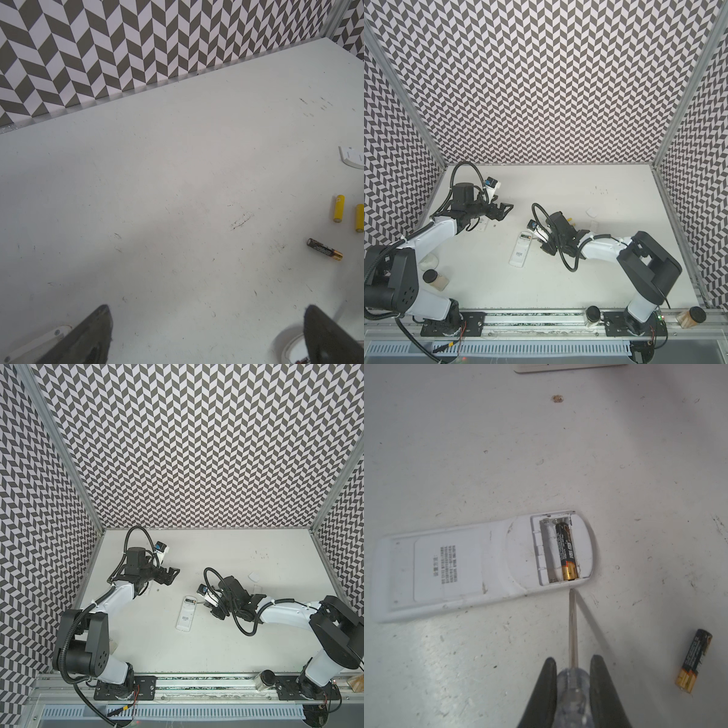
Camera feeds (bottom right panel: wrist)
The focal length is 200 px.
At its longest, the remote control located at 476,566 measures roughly 15.6 centimeters.
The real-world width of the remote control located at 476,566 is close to 5.6 centimeters.
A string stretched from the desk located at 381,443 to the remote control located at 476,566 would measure 13.8 centimeters.
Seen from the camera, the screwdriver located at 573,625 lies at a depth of 14.4 centimeters.
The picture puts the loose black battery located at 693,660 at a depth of 14.6 centimeters.
